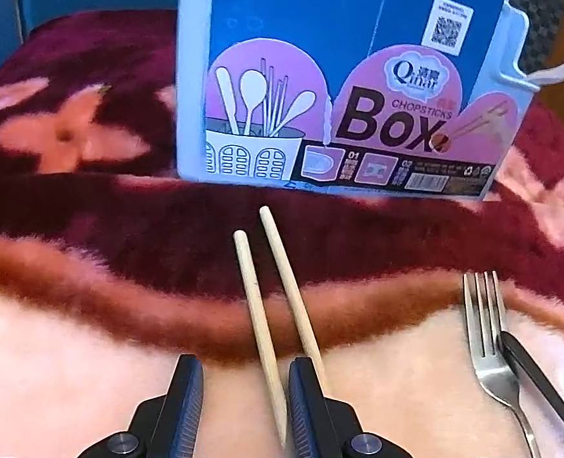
Pixel (219, 166) has a depth from the camera of 0.186 metres.
Between pixel (28, 128) and pixel (68, 297), the one that lies farther from the camera is pixel (28, 128).
The range from the camera to pixel (131, 169) is 0.204 metres.
Pixel (445, 49) and pixel (131, 169) are 0.168 metres apart.
